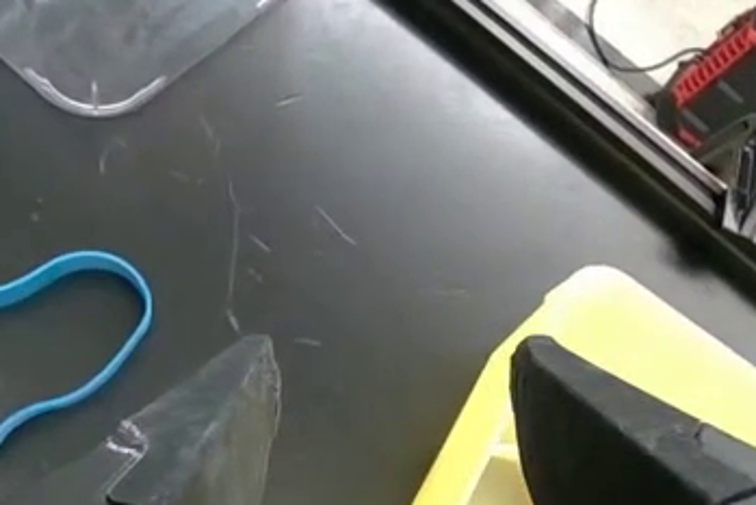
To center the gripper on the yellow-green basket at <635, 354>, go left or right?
right
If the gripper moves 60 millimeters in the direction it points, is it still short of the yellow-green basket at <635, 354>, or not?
yes
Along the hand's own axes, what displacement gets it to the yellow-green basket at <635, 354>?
right 100 millimeters, down 70 millimeters and forward 136 millimeters
